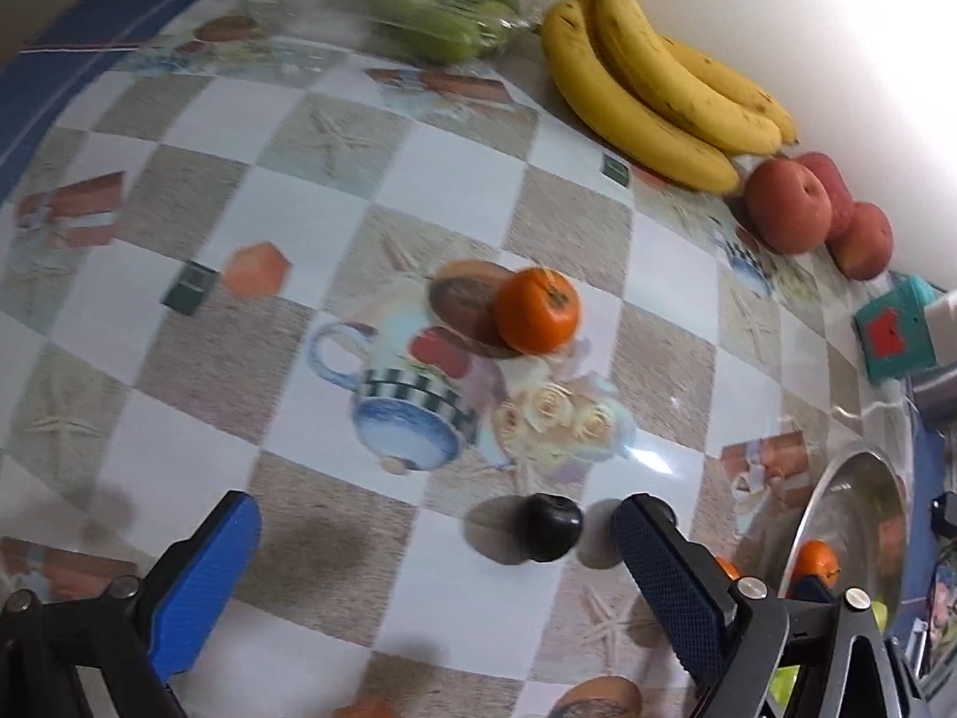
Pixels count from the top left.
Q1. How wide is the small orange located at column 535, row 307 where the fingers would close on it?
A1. 3.6 centimeters

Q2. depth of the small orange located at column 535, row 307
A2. 16.3 centimeters

